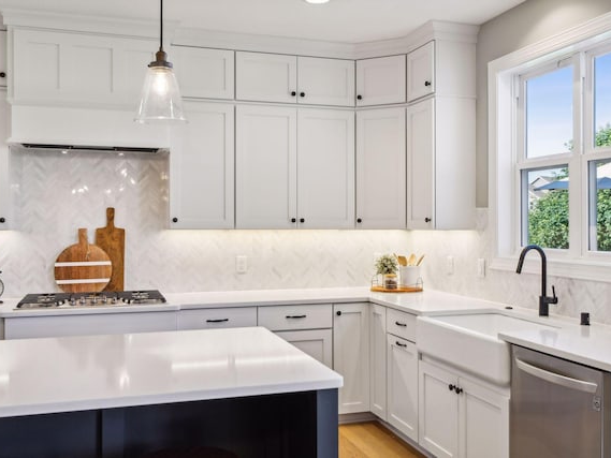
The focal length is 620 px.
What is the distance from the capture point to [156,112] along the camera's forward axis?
7.38ft

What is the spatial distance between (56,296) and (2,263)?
50 cm

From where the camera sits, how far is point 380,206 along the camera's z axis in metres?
4.38

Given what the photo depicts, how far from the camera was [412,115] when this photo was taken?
4215mm

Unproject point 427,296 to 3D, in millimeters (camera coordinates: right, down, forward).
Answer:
(813, 449, 4140)

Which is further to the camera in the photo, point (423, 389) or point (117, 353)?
point (423, 389)

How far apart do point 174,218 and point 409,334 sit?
1.67 metres

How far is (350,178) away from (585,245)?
1.74m

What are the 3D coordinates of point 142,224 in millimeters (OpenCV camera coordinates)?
(-1125, -30, 4321)

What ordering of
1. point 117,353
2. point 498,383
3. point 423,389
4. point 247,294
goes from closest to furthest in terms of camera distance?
point 117,353 < point 498,383 < point 423,389 < point 247,294

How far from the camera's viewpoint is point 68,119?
149 inches

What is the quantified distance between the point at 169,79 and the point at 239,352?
3.38ft

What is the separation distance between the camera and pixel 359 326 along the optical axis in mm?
4149

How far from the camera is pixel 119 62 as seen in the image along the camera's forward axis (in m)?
3.88

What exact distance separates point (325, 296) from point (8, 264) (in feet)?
6.82

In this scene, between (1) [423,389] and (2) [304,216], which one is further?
(2) [304,216]

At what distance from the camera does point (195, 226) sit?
4.13 m

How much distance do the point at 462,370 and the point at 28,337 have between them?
7.68ft

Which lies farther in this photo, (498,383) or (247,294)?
(247,294)

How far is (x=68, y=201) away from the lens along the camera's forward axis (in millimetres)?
4190

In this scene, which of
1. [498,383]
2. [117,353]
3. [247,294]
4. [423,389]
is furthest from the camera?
[247,294]

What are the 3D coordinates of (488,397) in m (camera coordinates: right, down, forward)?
(0.84, 0.78, 2.87)

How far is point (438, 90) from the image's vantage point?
3.98 meters
